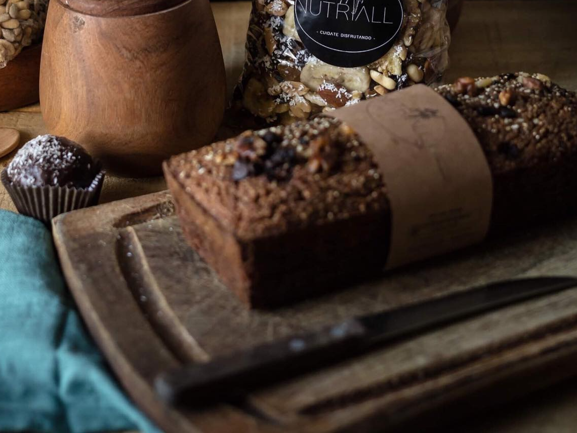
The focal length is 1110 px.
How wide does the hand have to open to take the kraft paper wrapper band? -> Approx. 4.5cm
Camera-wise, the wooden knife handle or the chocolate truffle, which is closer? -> The wooden knife handle
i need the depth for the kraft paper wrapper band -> Approx. 49.2cm
